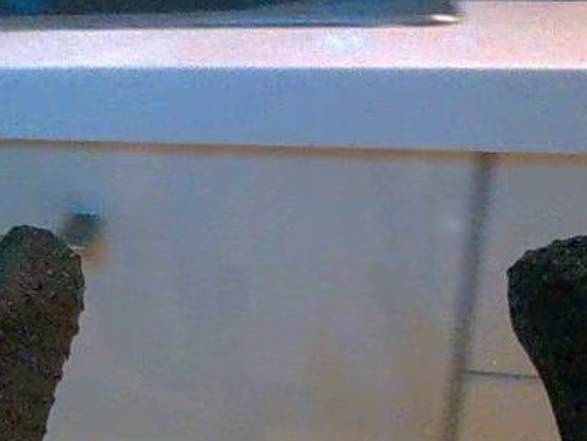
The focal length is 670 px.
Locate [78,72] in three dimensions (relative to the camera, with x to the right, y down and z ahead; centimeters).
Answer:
(-8.8, -6.1, 26.7)

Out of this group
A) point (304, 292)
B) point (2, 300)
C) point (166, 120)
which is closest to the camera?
point (2, 300)

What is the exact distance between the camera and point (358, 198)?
0.290 m

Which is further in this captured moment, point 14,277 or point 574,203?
point 574,203

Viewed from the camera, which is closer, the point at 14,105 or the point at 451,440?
the point at 14,105

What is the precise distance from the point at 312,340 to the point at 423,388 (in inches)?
2.46

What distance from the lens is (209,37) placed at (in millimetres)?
294

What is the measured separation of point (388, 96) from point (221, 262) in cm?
11.5

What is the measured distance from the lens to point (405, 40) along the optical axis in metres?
0.283

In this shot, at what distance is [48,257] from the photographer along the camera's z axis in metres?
0.088

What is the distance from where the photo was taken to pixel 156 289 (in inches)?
13.08

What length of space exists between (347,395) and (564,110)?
0.182m

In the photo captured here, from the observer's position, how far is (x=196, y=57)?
0.888 feet

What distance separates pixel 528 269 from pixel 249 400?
0.287 metres

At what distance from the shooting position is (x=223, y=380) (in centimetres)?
36.1

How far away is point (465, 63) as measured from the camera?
252 millimetres

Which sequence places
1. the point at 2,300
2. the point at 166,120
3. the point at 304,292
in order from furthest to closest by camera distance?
the point at 304,292 → the point at 166,120 → the point at 2,300

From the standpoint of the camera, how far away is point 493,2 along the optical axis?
33.6cm

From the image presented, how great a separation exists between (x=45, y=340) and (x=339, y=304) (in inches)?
9.67

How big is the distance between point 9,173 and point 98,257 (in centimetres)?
5.9

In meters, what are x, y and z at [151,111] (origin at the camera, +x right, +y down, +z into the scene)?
(-0.059, -0.045, 0.273)

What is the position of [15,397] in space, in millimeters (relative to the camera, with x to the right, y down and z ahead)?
(-32, 20, 75)

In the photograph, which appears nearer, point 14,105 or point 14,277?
point 14,277
